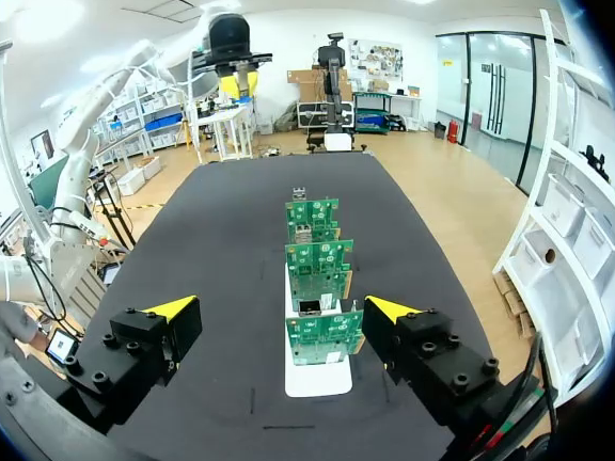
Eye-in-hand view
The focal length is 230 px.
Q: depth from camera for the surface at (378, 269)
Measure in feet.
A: It's 1.2 feet away.
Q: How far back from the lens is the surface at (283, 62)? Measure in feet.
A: About 10.4 feet from the camera.
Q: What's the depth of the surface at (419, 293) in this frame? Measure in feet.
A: That's 1.0 feet.
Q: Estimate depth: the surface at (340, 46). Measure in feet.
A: 10.0 feet or so.
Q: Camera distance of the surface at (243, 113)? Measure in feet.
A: Roughly 8.8 feet.
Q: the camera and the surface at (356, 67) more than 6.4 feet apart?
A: Yes
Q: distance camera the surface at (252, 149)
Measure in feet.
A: Looks like 10.3 feet.
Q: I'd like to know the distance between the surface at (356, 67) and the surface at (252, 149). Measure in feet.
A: It comes to 8.2 feet.
